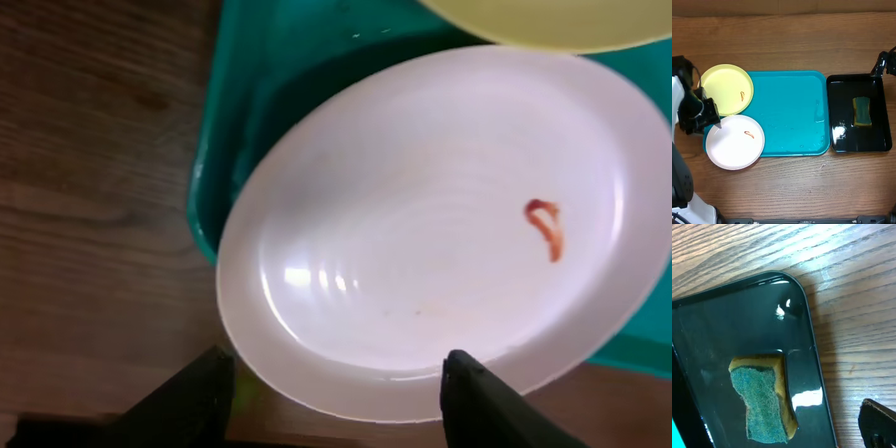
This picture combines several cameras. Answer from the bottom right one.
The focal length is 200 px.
From where the picture was taken, the sponge at x=762, y=401 is about 201 mm away.
